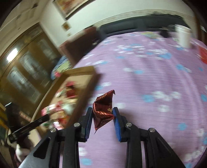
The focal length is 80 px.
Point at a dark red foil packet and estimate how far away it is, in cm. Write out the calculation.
Position in the image: (103, 109)
Edge pixels: (92, 110), (112, 111)
Size in the image = √((112 − 92)² + (111 − 110)²) = 20 px
Actual size ≈ 2.8 cm
Distance from the camera = focal length × actual size / size in the image = 80 × 2.8 / 20 = 11.2 cm
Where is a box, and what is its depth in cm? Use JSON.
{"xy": [85, 90], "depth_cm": 23.0}
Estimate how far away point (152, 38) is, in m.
0.31
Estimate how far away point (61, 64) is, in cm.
205.4
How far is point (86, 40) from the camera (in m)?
1.33
